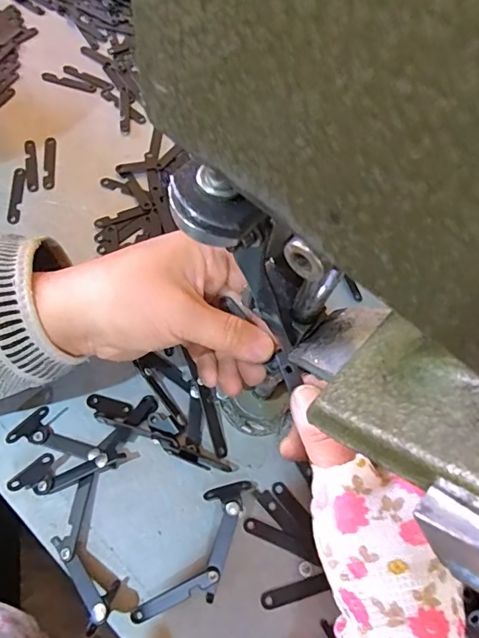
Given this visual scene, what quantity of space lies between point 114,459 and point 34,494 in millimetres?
53

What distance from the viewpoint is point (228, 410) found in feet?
1.032

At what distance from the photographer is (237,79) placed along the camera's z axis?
0.235 feet

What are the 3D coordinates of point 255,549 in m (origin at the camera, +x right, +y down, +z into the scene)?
(0.009, 0.134, 0.284)

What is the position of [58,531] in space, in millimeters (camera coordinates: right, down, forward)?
(-106, 124, 278)

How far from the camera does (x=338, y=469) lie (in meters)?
0.208

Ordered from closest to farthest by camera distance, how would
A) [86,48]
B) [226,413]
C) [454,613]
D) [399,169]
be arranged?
[399,169] → [454,613] → [226,413] → [86,48]

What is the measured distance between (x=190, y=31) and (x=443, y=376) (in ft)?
0.331

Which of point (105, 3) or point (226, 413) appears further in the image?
point (105, 3)

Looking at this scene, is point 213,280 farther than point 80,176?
No

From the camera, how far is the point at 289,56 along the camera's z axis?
0.062 m

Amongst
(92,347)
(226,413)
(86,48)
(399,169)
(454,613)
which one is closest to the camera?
(399,169)

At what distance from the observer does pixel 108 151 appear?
0.384 meters

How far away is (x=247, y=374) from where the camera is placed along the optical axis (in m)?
0.266

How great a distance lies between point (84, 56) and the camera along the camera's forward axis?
1.407 feet

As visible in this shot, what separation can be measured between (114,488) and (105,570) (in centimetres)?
4.4

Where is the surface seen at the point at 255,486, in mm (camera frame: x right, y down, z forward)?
(9, 102, 295)

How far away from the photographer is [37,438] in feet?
0.958

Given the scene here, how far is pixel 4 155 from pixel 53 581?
0.454 m

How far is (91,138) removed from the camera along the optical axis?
0.393m

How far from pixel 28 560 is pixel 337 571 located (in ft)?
1.561

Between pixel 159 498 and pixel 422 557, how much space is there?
0.153 metres
